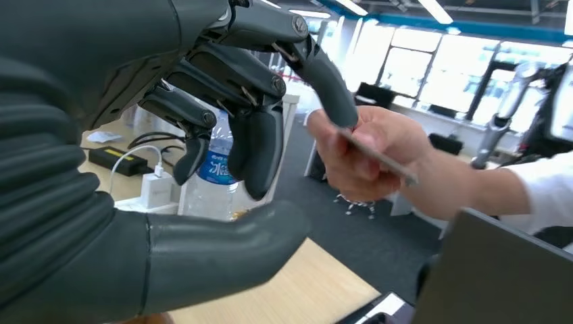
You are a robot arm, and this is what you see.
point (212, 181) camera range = 38.9 cm
